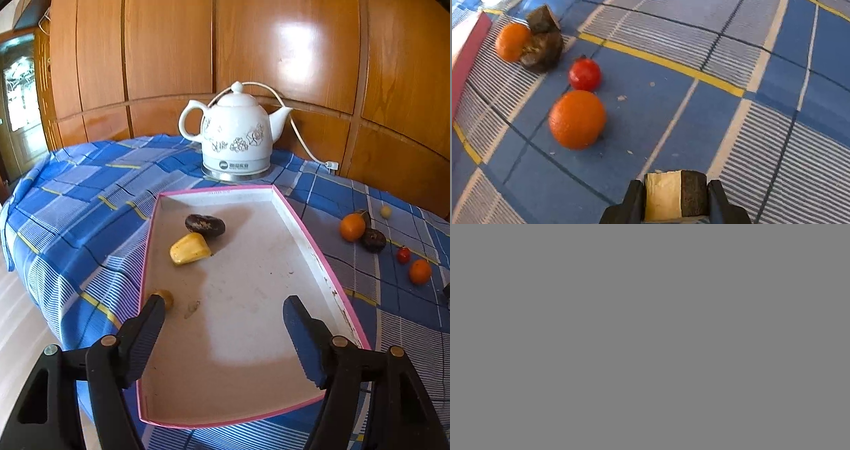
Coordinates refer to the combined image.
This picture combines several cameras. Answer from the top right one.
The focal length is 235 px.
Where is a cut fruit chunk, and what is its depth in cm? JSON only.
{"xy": [674, 194], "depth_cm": 10.6}
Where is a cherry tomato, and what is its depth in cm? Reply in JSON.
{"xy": [584, 73], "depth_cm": 16.3}
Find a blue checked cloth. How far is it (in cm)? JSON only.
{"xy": [813, 124], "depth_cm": 14.8}
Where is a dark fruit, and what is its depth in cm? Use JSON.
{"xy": [542, 49], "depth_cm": 17.5}
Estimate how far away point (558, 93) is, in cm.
18.0
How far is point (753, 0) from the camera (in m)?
0.205
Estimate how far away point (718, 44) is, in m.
0.184
